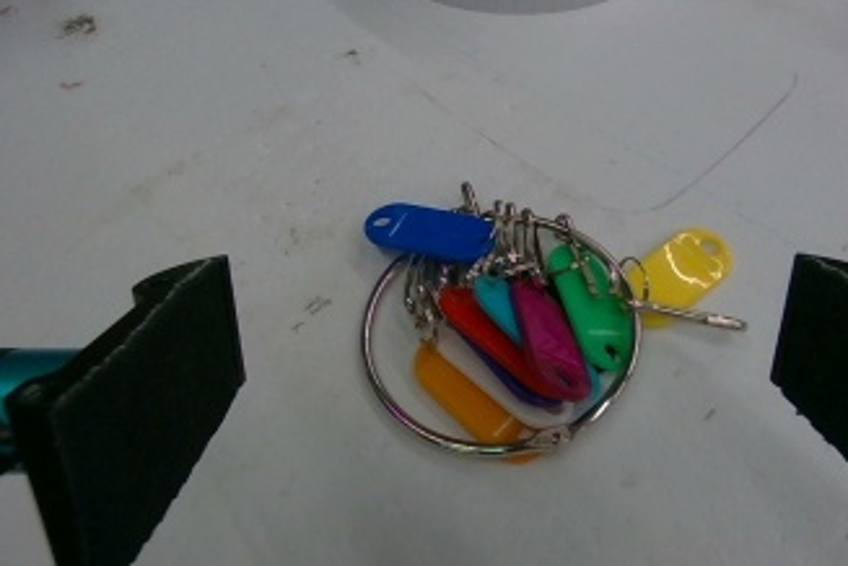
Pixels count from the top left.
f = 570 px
Distance, the pink tag at [551, 349] to the yellow key tag at [688, 266]? (Unit: centimeters) Just the number. 6.8
From the camera's point of view, is the pink tag at [551, 349] or the yellow key tag at [688, 266] farther away? yellow key tag
For a 1cm opening, is the yellow key tag at [688, 266] narrow enough? (yes/no) No.
